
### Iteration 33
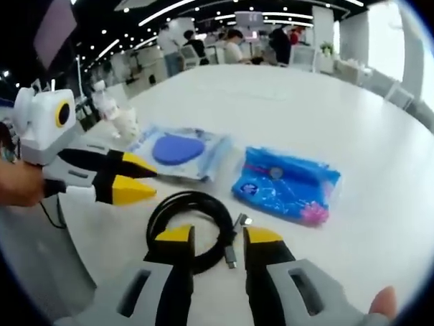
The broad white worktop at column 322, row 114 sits 321 millimetres from the camera.

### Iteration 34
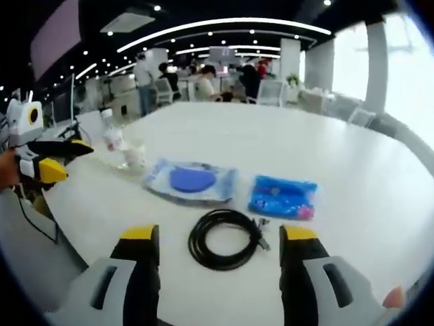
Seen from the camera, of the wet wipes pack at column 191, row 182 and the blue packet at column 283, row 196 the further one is the wet wipes pack.
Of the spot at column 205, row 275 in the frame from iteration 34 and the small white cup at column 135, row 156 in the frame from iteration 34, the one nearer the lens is the spot at column 205, row 275 in the frame from iteration 34.
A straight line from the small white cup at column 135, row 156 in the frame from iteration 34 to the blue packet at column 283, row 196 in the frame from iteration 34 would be 354 millimetres long.
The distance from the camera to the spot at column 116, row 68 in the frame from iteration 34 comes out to 3862 millimetres.
